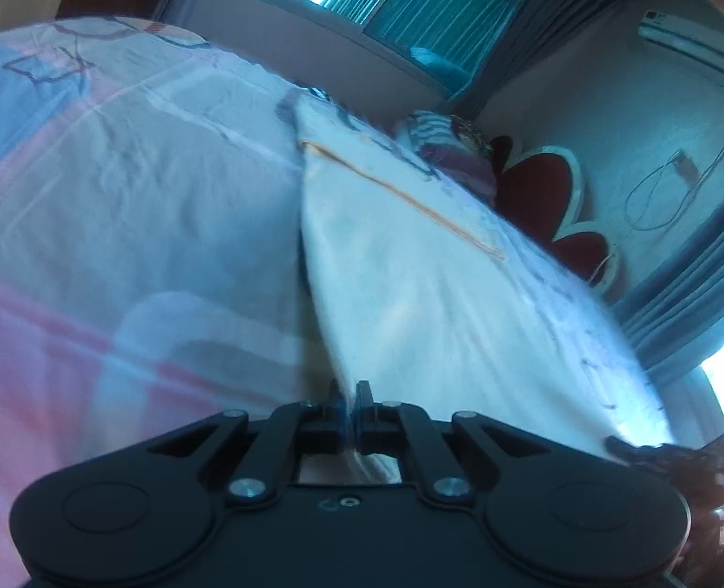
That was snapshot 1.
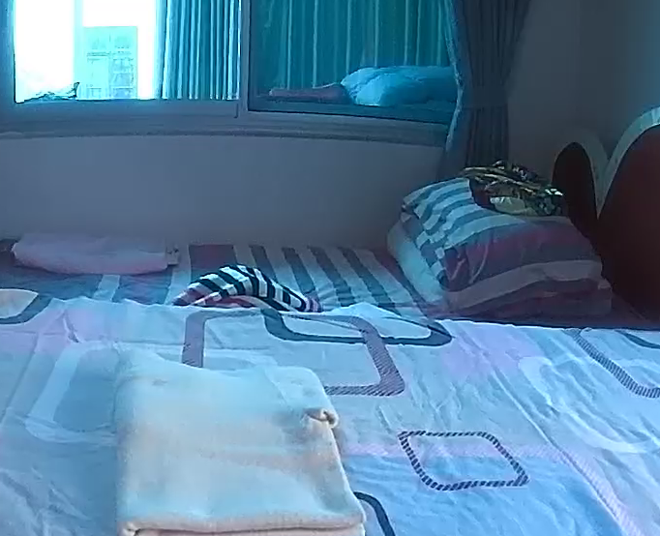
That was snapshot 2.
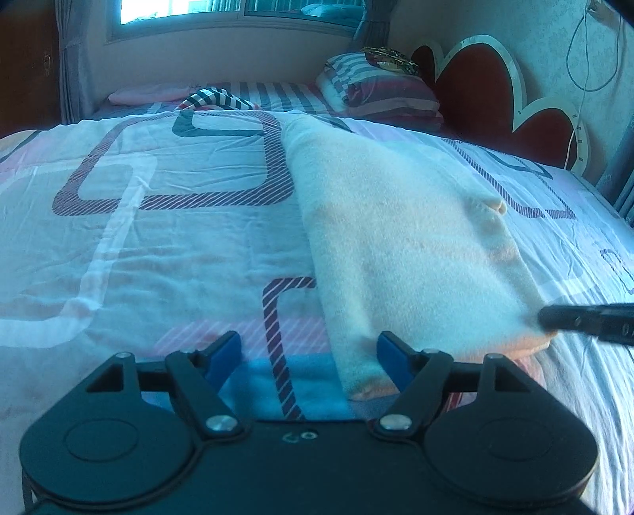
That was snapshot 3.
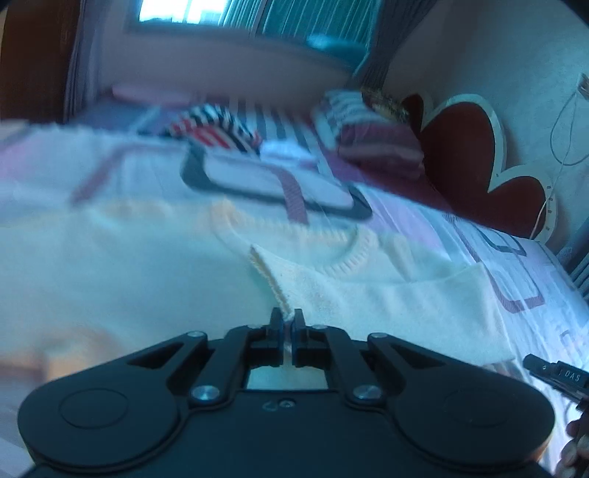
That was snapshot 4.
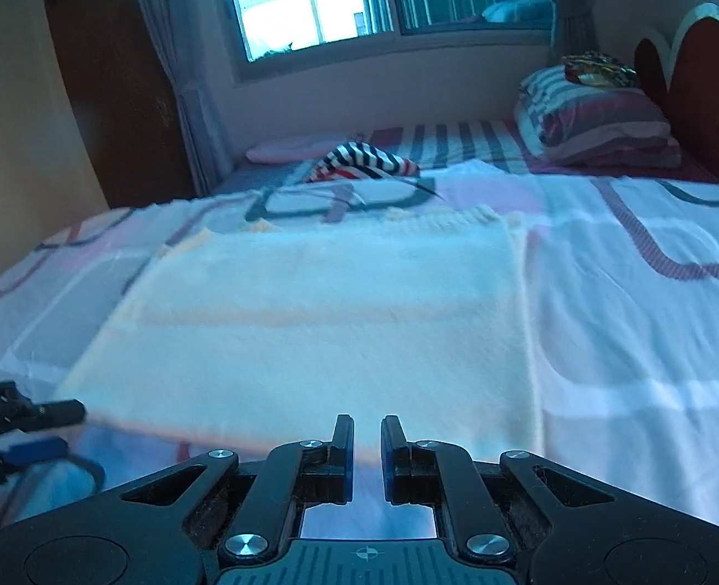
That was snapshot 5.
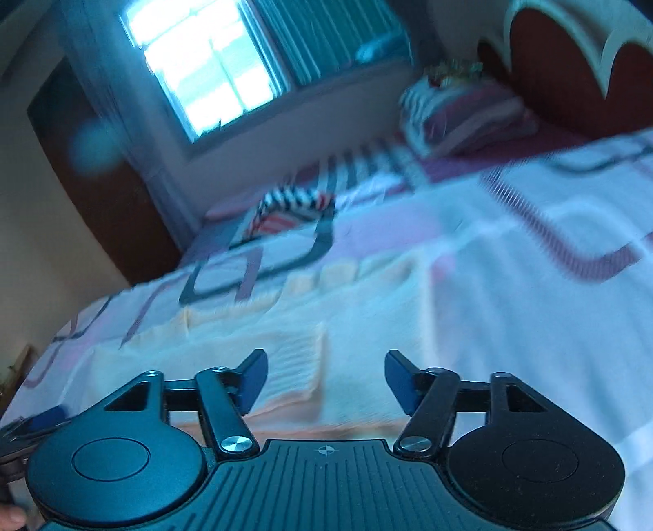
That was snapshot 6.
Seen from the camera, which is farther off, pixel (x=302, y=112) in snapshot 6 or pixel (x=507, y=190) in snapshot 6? pixel (x=302, y=112) in snapshot 6
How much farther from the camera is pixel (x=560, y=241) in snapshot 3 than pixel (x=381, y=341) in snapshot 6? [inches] 3.4
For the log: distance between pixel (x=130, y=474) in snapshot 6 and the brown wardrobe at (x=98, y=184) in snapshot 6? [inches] 99.1
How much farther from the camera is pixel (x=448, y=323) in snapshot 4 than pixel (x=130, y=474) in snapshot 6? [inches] 7.4
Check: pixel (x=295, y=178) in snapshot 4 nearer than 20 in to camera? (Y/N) Y.
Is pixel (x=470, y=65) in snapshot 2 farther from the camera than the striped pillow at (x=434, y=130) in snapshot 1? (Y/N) Y.
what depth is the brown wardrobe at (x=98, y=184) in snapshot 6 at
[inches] 68.1
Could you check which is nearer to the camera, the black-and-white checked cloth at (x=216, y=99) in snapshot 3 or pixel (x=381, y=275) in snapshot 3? pixel (x=381, y=275) in snapshot 3
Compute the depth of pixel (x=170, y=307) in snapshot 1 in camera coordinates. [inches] 6.0
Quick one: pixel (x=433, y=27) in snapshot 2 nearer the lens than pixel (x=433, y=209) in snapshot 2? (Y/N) N.
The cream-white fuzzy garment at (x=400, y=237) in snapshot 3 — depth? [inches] 7.9
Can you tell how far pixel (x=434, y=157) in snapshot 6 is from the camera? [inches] 42.8
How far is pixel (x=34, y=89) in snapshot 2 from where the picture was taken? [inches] 91.2
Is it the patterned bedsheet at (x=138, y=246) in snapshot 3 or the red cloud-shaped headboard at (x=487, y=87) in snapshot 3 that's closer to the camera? patterned bedsheet
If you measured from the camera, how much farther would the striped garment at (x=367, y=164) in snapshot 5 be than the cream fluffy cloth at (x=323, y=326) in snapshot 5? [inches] 26.0
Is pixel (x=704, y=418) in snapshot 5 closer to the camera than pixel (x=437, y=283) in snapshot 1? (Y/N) Y.
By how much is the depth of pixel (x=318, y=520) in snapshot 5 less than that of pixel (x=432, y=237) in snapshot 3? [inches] 1.2
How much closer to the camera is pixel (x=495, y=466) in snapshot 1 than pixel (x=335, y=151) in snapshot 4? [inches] 46.0
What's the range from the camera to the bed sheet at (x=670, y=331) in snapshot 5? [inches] 8.8
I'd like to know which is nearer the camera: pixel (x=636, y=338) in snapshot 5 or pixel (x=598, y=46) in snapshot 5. pixel (x=636, y=338) in snapshot 5
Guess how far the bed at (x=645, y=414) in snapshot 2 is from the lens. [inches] 31.0
